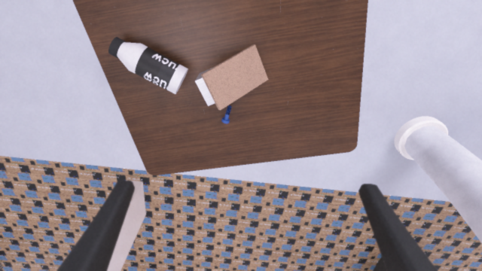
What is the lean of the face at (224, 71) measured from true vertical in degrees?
about 57°

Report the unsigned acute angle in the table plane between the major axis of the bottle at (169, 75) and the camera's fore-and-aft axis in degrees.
about 62°

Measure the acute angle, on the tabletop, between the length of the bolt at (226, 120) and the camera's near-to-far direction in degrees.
about 15°

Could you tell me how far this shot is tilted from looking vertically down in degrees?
about 30°

